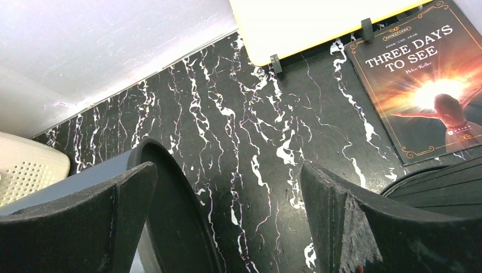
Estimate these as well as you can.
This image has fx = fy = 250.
> How far does the camera sit from the book at pixel (417, 65)? In millimeters, please.
about 344 mm
> left/right distance from the fingertips to the book at pixel (417, 65)
In millimeters, please.
261 mm right
